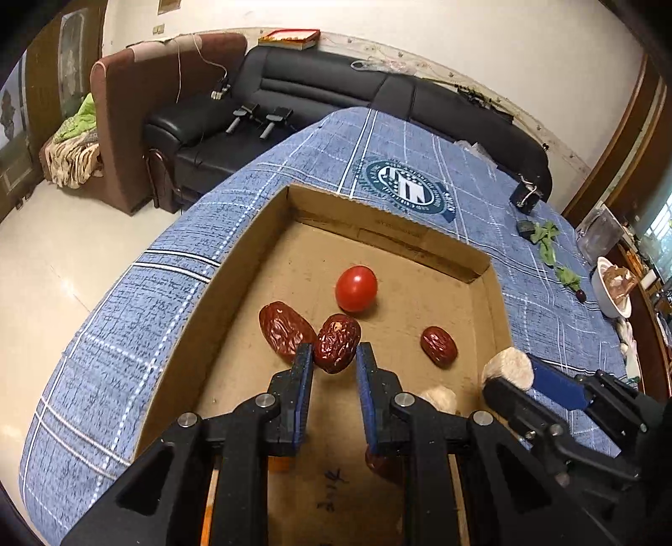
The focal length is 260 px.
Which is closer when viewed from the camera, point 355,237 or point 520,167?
point 355,237

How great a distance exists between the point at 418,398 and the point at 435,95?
1342mm

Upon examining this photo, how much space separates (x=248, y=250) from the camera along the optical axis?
0.549 ft

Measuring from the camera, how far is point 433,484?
4.3 centimetres

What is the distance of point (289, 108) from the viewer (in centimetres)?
102.0

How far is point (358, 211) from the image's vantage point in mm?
210

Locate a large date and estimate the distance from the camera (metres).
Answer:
(282, 328), 0.140 metres

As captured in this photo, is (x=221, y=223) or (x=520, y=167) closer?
(x=221, y=223)

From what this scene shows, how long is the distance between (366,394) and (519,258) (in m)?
0.342

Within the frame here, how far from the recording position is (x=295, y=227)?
0.728 ft

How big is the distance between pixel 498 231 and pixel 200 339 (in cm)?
39.3

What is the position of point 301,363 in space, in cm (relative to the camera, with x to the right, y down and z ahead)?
(-1.4, 3.3, 10.2)

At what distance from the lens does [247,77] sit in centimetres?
102.3

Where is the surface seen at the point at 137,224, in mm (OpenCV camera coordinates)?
(-1065, -316, 1067)

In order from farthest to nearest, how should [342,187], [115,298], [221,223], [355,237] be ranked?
[342,187]
[355,237]
[221,223]
[115,298]

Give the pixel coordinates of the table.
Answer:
(177, 269)

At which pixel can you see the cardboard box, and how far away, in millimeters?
[445, 256], 221 millimeters

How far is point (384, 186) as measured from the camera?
30.8cm

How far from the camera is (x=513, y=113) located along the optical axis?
3.081 feet

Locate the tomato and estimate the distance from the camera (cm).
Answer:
(356, 288), 16.6 cm

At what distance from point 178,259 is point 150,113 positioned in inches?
50.38

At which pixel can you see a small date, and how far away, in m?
(439,347), 0.167 m
